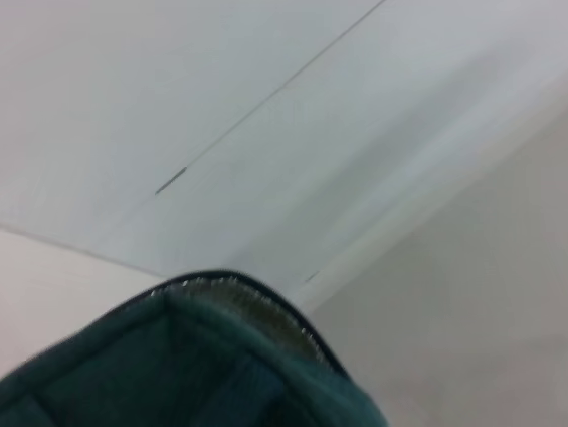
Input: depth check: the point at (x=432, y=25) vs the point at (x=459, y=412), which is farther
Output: The point at (x=459, y=412)
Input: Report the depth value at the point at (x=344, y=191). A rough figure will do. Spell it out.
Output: One hundred five centimetres
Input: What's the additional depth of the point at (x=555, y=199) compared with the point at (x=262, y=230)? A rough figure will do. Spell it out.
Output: Seventy-five centimetres
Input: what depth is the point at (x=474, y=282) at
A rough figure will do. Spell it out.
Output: One hundred seventy-one centimetres
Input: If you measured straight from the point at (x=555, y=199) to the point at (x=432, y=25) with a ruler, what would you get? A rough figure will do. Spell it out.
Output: One hundred twelve centimetres
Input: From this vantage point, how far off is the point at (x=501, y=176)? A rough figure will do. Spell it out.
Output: One hundred seventy-four centimetres
